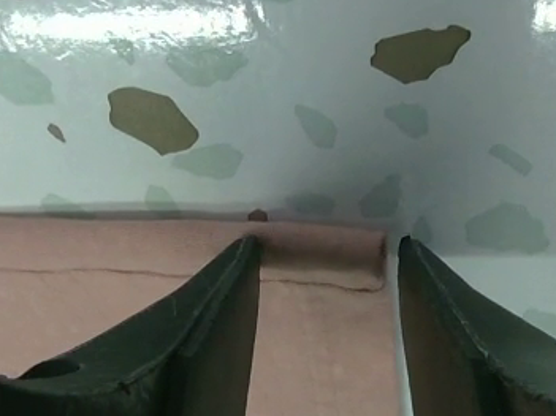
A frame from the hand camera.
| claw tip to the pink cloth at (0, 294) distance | 4in |
